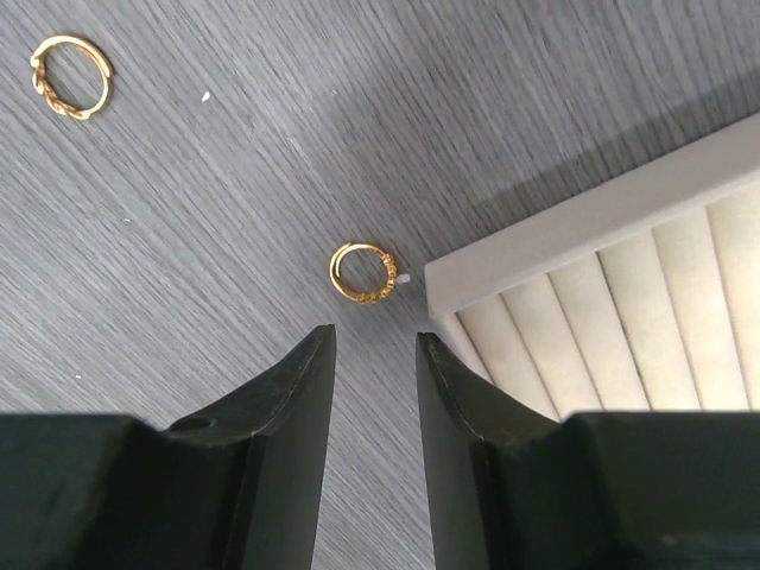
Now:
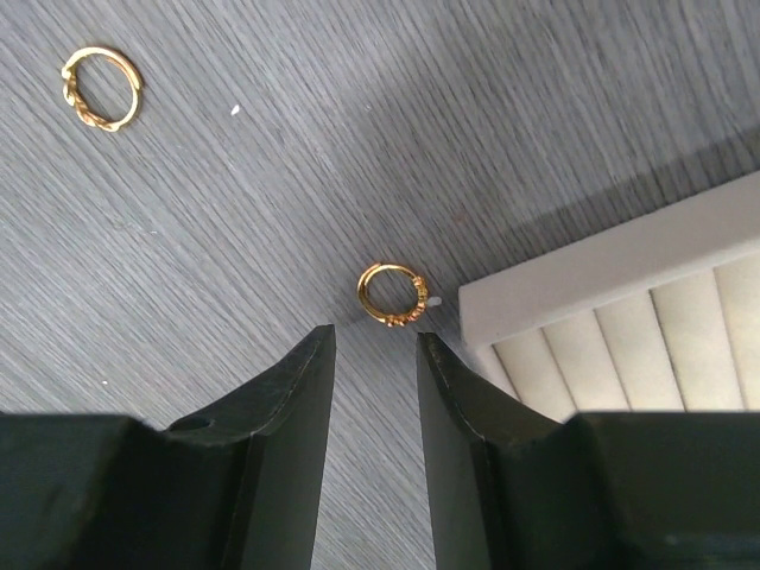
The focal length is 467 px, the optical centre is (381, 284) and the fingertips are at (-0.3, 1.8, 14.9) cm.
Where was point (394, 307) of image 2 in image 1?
[364, 285]
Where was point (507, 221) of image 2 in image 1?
[468, 198]
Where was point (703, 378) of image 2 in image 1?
[651, 339]
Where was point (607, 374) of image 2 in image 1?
[565, 339]
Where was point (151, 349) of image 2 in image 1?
[126, 340]
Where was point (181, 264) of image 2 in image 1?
[154, 251]
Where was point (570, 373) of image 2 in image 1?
[531, 338]
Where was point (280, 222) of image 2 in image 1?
[253, 206]
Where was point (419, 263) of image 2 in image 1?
[387, 241]
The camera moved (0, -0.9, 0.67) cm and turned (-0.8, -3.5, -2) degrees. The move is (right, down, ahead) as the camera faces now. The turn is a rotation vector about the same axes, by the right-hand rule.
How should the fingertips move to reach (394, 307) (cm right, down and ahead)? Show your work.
Match in image 1: (364, 285)
Lens distortion: small
Corrected for the turn = (364, 285) rotated by (0.8, 3.5, 2) degrees = (393, 278)
Disparity in y = 278 - 307 = -29 px
Pixels from centre = 278 - 284 = -6 px
Depth = (focal length * move down - pixels from centre * move ahead) / disparity = (467 * (-0.9) - (-6) * 0.67) / (-29) = (-420.3 - (-4.02)) / (-29) = -416.28 / (-29) = 14.4 cm
Right of the camera = (x - centre x) * depth / focal length = (394 - 381) * 14.4 / 467 = 0.4 cm
Down from the camera = (y - centre y) * depth / focal length = (307 - 284) * 14.4 / 467 = 0.7 cm
From the fingertips = (right, down, depth) - fingertips = (0.4, 0.7, 14.4) - (-0.3, 1.8, 14.9) = (0.7, -1.1, -0.5) cm
Between the fingers? maybe
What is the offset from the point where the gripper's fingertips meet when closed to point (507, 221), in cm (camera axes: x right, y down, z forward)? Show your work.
Match in image 1: (468, 198)
Lens distortion: small
Corrected for the turn = (468, 198) rotated by (0.8, 3.5, 2) degrees = (501, 194)
Disparity in y = 194 - 221 = -27 px
Pixels from centre = 194 - 284 = -90 px
Depth = (focal length * move down - pixels from centre * move ahead) / disparity = (467 * (-0.9) - (-90) * 0.67) / (-27) = (-420.3 - (-60.3)) / (-27) = -360 / (-27) = 13.3 cm
Right of the camera = (x - centre x) * depth / focal length = (507 - 381) * 13.3 / 467 = 3.6 cm
Down from the camera = (y - centre y) * depth / focal length = (221 - 284) * 13.3 / 467 = -1.8 cm
From the fingertips = (right, down, depth) - fingertips = (3.6, -1.8, 13.3) - (-0.3, 1.8, 14.9) = (3.9, -3.6, -1.6) cm
Between the fingers? no
